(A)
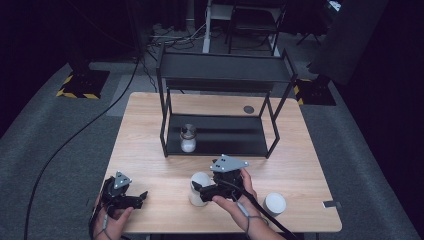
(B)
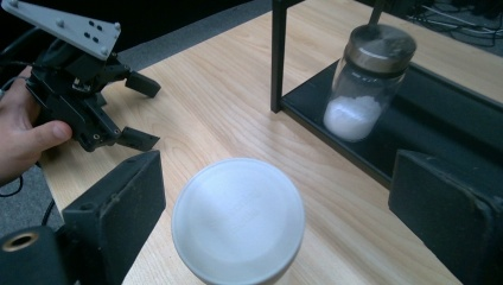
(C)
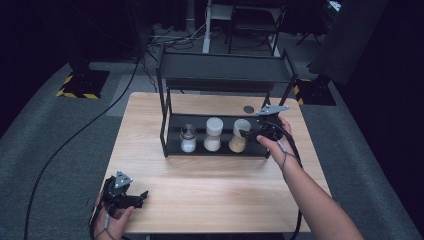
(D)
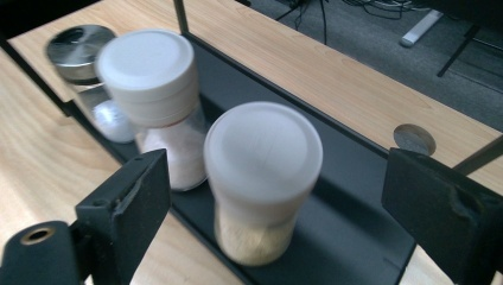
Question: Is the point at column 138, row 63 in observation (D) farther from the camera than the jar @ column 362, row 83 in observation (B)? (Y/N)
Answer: N

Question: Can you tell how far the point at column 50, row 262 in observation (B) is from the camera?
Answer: 4.8 centimetres

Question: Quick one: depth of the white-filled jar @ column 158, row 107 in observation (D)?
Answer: 14.9 centimetres

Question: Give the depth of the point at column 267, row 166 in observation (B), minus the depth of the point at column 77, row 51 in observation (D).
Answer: -8.0 centimetres

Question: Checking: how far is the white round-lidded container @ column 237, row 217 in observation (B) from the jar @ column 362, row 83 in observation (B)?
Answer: 17.3 centimetres

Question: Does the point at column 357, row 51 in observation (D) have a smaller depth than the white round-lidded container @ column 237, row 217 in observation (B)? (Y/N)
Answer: N

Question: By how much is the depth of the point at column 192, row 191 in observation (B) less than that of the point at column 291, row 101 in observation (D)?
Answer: 20.4 centimetres

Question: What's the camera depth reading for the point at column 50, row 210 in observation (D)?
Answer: 24.4 centimetres

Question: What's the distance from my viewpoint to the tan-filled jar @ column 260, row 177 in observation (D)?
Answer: 11.2 centimetres

